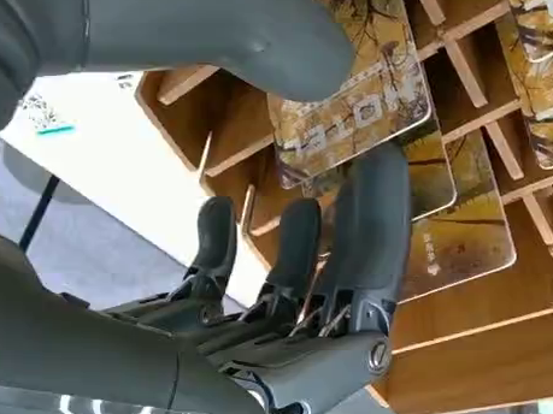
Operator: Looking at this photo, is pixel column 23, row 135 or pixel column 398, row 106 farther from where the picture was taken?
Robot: Pixel column 23, row 135 is further.
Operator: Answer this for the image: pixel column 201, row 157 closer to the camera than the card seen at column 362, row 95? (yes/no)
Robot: no
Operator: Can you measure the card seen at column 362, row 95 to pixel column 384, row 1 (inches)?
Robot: About 1.1 inches.
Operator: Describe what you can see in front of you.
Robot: My dark grey robotic fingers are reaching toward some gold cards printed with a tree design. The cards are by a brown wooden rack divided into compartments, and there is a bright white surface off to one side.
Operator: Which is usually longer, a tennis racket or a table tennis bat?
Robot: A tennis racket.
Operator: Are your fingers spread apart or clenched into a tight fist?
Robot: My fingers are spread apart rather than clenched into a fist.
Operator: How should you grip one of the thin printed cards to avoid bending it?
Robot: Pinch it gently, keeping it flat.
